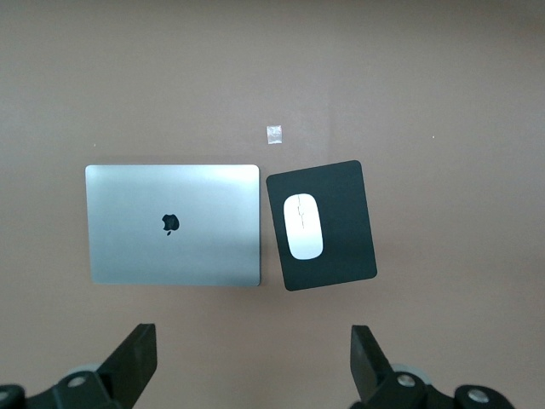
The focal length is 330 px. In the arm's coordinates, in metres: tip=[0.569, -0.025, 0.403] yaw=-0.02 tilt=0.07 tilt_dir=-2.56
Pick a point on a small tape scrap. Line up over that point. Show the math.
Small tape scrap: at (273, 135)
Going straight down, the gripper lands at: (282, 214)
Offset right in the image ≈ -0.013 m
Offset up in the image ≈ 0.134 m
Image right, in the arm's axes = (cos(yaw), sin(yaw)) = (cos(-0.02), sin(-0.02)) = (1.000, -0.020)
Image up, in the arm's axes = (-sin(yaw), cos(yaw)) = (0.020, 1.000)
Move = offset right × image right + offset up × image up = -0.013 × (1.000, -0.020) + 0.134 × (0.020, 1.000) = (-0.010, 0.134) m
New position = tip + move = (0.569, -0.025) + (-0.010, 0.134) = (0.559, 0.109) m
Length of the move = √((-0.010)² + 0.134²) = 0.134 m
Lined up to begin with (within 0.02 m)? 0.134 ≥ 0.02, so no
